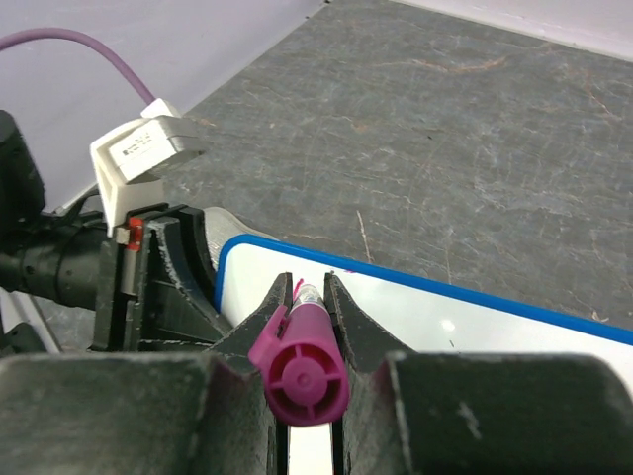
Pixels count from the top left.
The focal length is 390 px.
(1) Quick check: how far is pixel 568,288 from pixel 227,40 in mm?
Solution: 639 millimetres
(2) How much more remote from the camera is pixel 568,288 than pixel 541,345 in mm?
Solution: 151 millimetres
(3) How far apart are pixel 541,345 and pixel 295,322 in real space, point to point in mm?
Solution: 160 millimetres
(4) Which of pixel 227,40 and pixel 295,322 is at the greater distance from the camera?
Solution: pixel 227,40
(5) Which is further off, pixel 196,92 or pixel 561,231?
Solution: pixel 196,92
